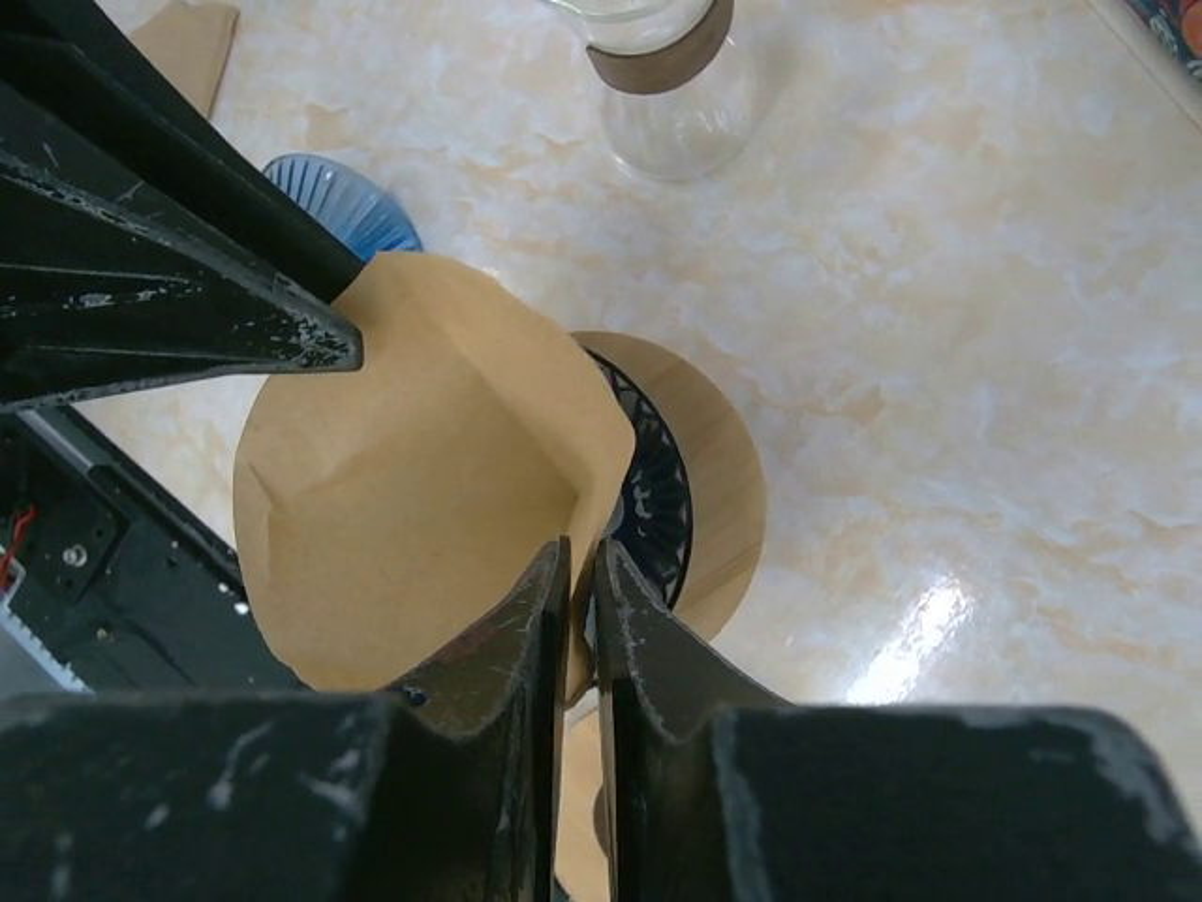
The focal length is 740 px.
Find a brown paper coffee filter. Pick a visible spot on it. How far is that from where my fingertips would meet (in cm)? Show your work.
Where the fingertips would meet: at (582, 557), depth ≈ 14.9 cm
Brown paper coffee filter: at (402, 483), depth ≈ 17.6 cm
Forward = object depth - fingertip depth = 17.6 - 14.9 = 2.7 cm
Right of the fingertips ≈ -4.4 cm
Down from the fingertips ≈ -1.4 cm
Straight-line distance = sqrt(forward^2 + right^2 + down^2) = sqrt(2.7^2 + (-4.4)^2 + (-1.4)^2) = 5.3 cm
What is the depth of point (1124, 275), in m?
0.33
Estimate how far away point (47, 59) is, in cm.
12.6
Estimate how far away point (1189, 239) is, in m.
0.33
